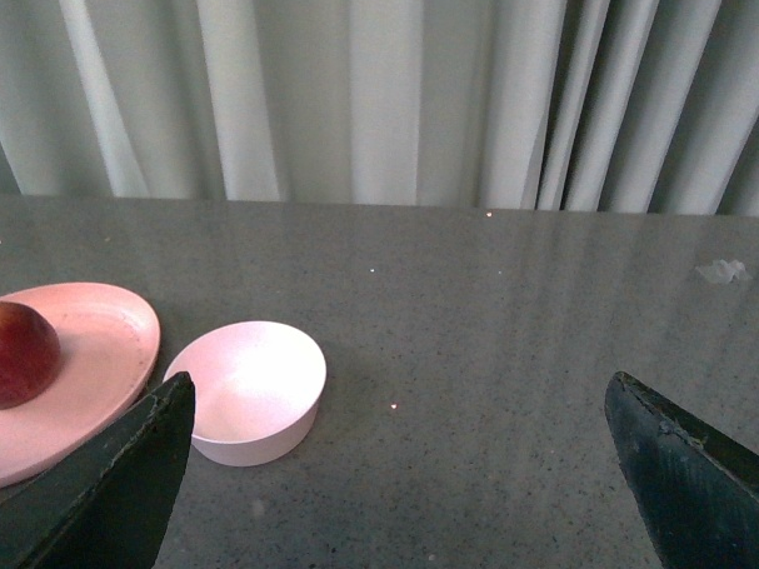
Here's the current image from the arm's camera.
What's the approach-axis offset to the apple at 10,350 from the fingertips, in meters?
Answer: Roughly 0.220 meters ahead of the tips.
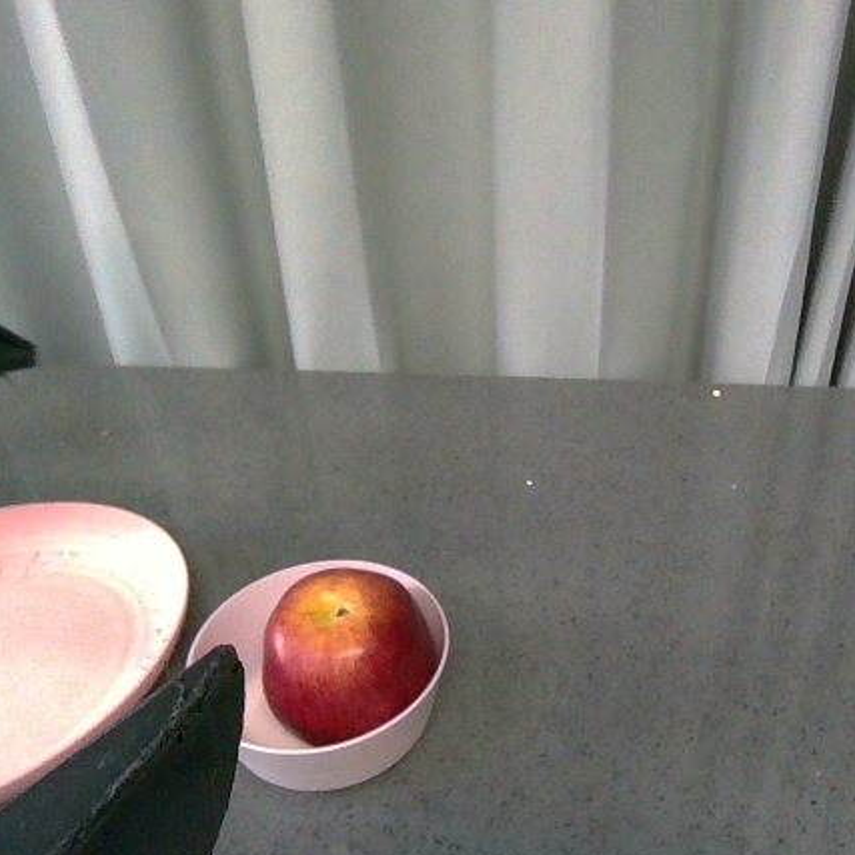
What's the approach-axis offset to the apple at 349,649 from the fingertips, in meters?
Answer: Roughly 0.184 meters ahead of the tips.
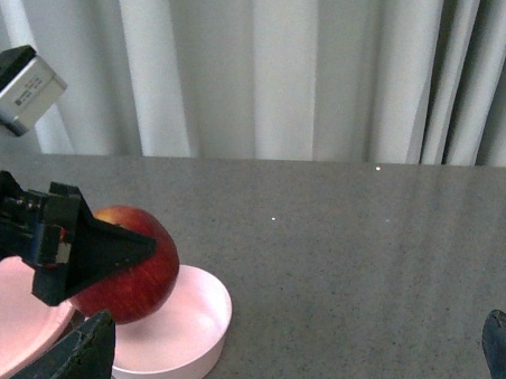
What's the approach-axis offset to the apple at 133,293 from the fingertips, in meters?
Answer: Roughly 0.175 meters ahead of the tips.
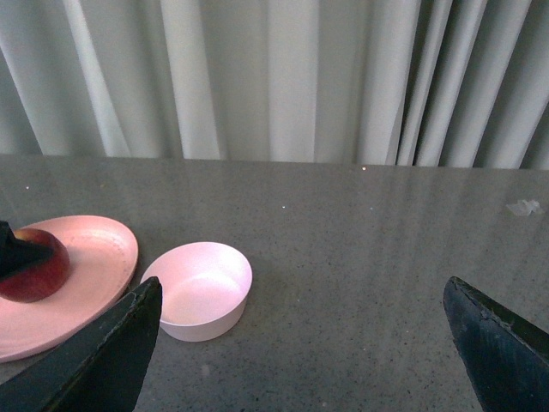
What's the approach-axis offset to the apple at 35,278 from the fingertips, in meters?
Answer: Roughly 0.212 meters ahead of the tips.
